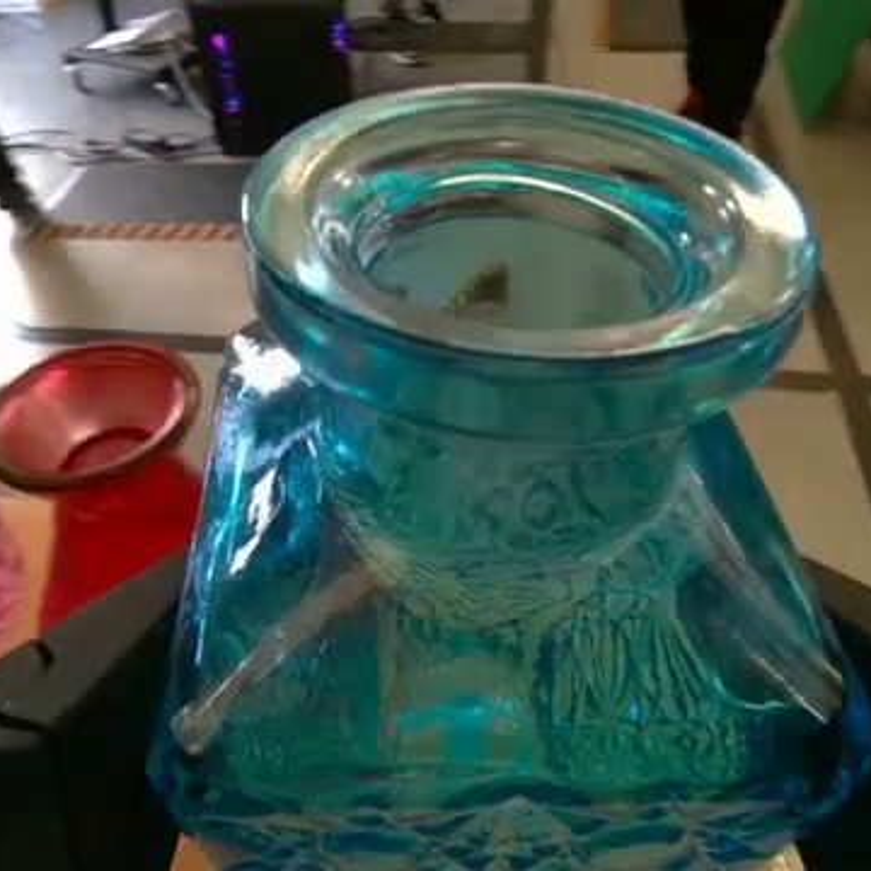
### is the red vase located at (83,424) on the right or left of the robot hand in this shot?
Left

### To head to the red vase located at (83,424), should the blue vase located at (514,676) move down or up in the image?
Up

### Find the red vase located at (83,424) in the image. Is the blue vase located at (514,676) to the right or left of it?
Right

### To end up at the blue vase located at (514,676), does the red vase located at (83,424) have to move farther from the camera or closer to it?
Closer

